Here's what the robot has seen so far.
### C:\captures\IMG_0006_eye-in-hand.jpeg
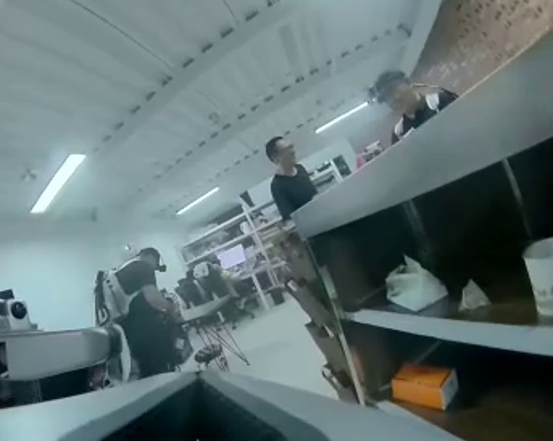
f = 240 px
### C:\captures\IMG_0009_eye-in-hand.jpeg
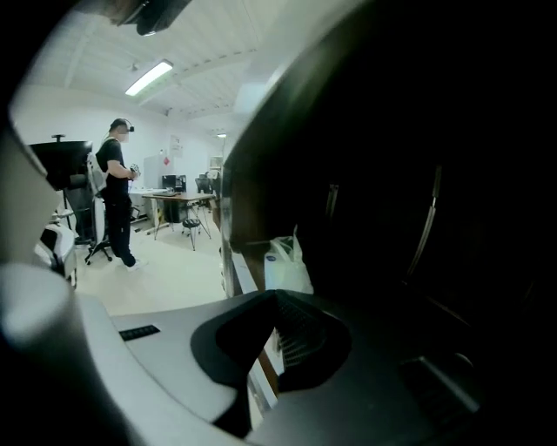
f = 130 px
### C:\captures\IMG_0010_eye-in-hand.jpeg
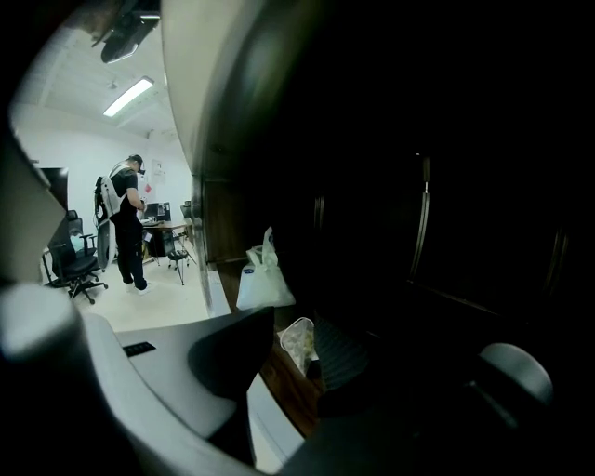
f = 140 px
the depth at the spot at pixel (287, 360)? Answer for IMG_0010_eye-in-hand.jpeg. 0.115 m
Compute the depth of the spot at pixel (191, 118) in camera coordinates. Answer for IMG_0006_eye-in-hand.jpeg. 2.722 m
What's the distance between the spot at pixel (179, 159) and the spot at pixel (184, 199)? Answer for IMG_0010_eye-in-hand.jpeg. 1.071 m
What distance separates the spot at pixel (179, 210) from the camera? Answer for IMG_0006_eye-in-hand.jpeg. 4.489 m
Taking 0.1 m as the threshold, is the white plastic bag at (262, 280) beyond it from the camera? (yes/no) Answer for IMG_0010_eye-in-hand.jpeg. yes
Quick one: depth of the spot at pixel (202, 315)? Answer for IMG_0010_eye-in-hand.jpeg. 1.061 m
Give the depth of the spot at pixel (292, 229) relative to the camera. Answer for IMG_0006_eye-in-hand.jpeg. 0.739 m
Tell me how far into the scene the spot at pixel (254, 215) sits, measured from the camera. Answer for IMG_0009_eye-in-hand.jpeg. 0.404 m
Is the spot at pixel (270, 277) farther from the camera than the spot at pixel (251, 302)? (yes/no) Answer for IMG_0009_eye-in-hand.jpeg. yes
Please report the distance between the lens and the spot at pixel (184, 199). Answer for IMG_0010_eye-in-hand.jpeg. 3.036 m
